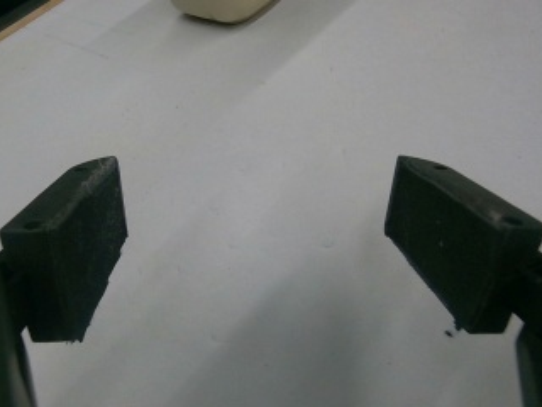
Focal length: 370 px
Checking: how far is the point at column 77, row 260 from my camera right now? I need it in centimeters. 7.6
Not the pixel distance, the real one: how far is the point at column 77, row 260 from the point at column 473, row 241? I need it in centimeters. 8.4
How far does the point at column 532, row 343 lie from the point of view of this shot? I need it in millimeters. 73
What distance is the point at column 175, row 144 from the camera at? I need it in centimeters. 18.7
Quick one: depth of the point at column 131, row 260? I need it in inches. 5.8
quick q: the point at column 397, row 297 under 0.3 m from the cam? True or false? true
